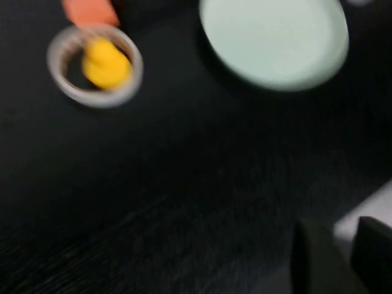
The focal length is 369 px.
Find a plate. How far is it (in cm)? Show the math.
Location: (276, 40)
Opposite edges: (210, 46), (348, 46)
Size in the image = 348 - 210 = 138 px
Actual size ≈ 18.6 cm
Distance from the camera = focal length * actual size / size in the image = 369 * 18.6 / 138 = 49.7 cm
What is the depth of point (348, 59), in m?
0.489
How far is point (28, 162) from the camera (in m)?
0.384
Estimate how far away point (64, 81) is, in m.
0.396
